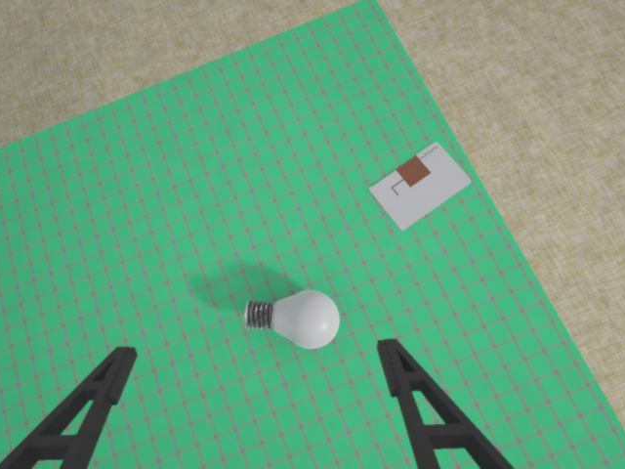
Prompt: Tell me: the bulb at pixel <297, 318> or point <130, 309>, which is nearer the camera?
Response: bulb at pixel <297, 318>

Prompt: Camera-to-card at pixel <419, 186> range in centimeters?
Response: 36.3

Prompt: Point <295, 225> to the bulb at pixel <297, 318>, how far in centimeters?
Response: 10.2

Prompt: Could you estimate how far point <295, 225> is from the camera in centimeters?
Response: 35.6

Prompt: Measured from the camera, is point <335, 218> farther than point <561, 227>?
Response: No.

Prompt: For my depth test, please say which of point <620, 36> and point <354, 250> is the farther object.
Response: point <620, 36>

